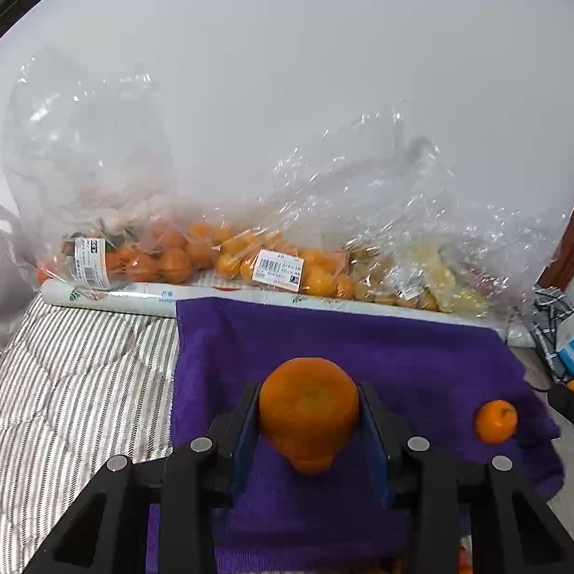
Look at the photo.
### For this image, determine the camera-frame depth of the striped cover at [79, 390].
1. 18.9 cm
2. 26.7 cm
1

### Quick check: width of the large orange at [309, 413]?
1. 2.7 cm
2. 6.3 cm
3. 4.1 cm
3

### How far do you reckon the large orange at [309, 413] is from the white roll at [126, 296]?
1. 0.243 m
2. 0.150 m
1

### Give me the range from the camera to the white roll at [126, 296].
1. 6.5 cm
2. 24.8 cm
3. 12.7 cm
2

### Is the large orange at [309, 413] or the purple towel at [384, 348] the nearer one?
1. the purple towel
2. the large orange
2

